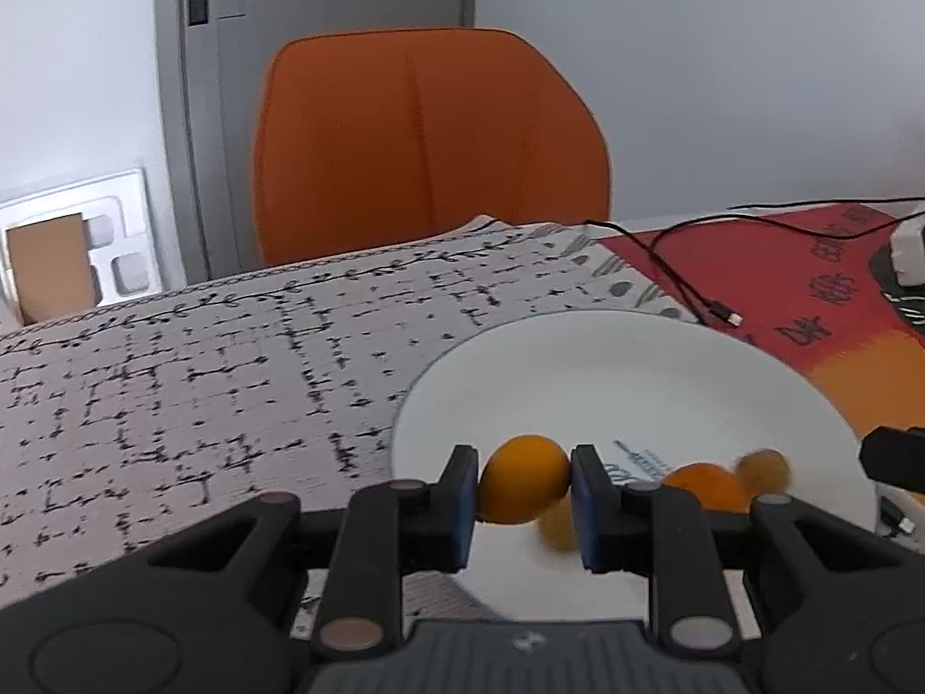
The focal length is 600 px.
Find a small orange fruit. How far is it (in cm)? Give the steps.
Position in the image: (526, 475)
Edges: (523, 435), (523, 523)
Span in pixels = 523 - 435 = 88 px
Real span ≈ 2.1 cm
Distance = focal length * real span / span in pixels = 600 * 2.1 / 88 = 14.3 cm
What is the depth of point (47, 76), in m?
1.045
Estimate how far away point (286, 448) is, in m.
0.266
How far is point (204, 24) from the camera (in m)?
1.221
